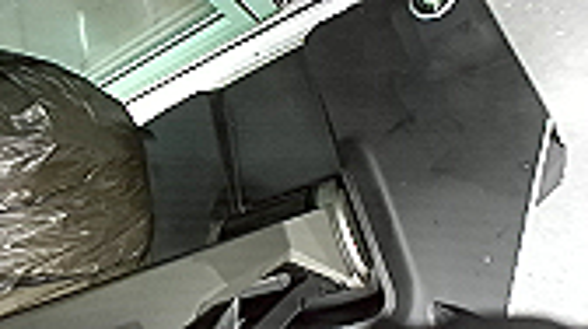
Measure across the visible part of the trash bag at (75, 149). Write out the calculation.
Physical size ≈ 21.0 cm
Endpoints: (75, 75), (75, 278)
Size in the image = 278 - 75 = 203 px
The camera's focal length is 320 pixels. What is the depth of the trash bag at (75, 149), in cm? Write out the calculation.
Distance = focal length × physical size / size in the image = 320 × 21.0 / 203 = 33.1 cm
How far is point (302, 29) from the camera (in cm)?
74.0
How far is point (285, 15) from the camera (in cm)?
74.7
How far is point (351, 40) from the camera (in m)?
0.456
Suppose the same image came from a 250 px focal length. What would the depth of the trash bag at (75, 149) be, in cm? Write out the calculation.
Distance = focal length × physical size / size in the image = 250 × 21.0 / 203 = 25.9 cm
